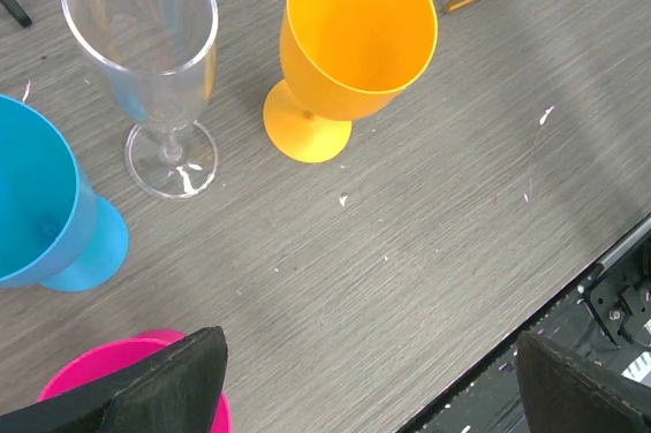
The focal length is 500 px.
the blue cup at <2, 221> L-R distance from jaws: left 0.21 metres
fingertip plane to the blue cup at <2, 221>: 0.13 metres
